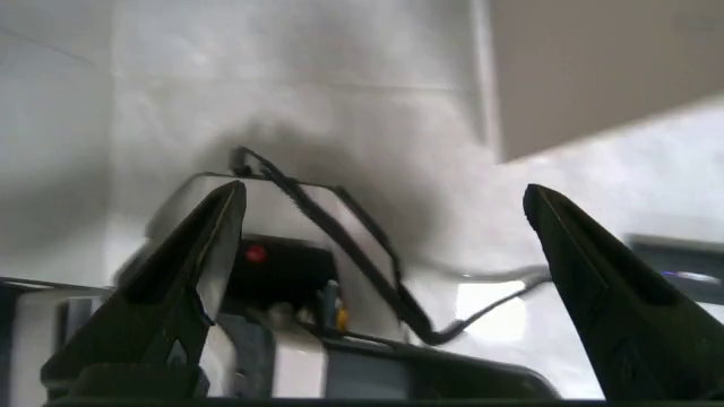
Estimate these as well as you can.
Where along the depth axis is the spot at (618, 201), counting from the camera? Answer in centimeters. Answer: Roughly 72.0cm.
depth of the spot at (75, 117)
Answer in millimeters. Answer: 836mm.
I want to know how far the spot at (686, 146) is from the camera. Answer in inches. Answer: About 27.2in.
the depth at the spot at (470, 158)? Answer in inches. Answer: Maybe 30.2in.
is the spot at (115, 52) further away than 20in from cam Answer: yes
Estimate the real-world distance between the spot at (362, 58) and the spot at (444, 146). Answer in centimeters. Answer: My estimate is 26.2cm.
